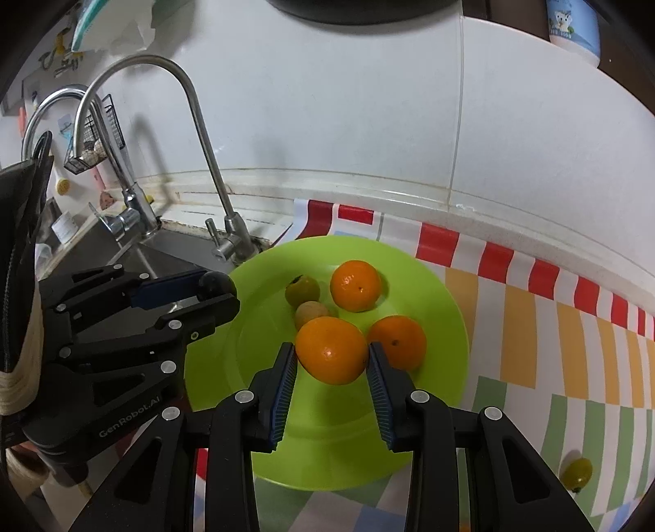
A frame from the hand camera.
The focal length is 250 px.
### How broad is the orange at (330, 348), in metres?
0.033m.

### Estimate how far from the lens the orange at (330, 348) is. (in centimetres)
10.2cm.

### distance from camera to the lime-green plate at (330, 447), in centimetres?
13.0cm.

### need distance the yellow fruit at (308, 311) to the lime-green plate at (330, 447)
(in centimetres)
9.7cm.

